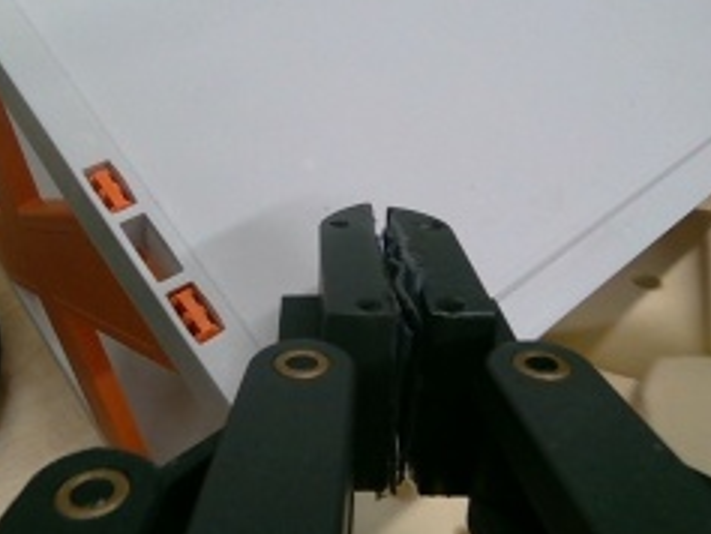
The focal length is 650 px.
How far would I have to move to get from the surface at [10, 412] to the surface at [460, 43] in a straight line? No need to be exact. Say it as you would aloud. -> twenty-one centimetres
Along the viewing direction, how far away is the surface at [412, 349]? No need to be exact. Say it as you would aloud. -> eight centimetres
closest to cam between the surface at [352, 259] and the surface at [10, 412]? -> the surface at [352, 259]
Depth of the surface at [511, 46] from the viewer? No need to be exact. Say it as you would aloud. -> sixteen centimetres
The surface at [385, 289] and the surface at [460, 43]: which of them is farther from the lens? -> the surface at [460, 43]
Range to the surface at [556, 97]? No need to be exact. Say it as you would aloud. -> fifteen centimetres
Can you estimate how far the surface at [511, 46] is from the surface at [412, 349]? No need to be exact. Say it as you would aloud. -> ten centimetres
